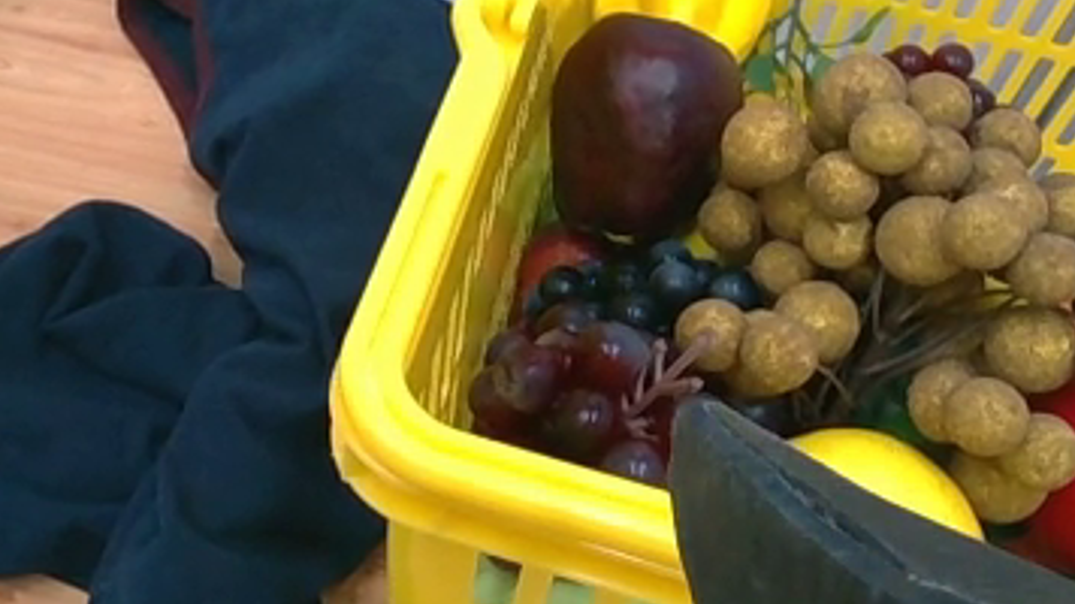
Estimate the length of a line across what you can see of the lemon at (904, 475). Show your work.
Real size ~ 4.9 cm
Opposite edges: (817, 432), (974, 510)
Apparent size = sqrt((974 - 817)**2 + (510 - 432)**2) = 175 px
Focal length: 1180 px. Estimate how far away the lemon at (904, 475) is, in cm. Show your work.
Distance from the camera = focal length * real size / apparent size = 1180 * 4.9 / 175 = 33.0 cm
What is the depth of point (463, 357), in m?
0.332
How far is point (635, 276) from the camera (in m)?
0.427
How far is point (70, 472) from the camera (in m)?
0.434
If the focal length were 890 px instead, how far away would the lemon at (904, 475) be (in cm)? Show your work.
Distance from the camera = focal length * real size / apparent size = 890 * 4.9 / 175 = 24.9 cm
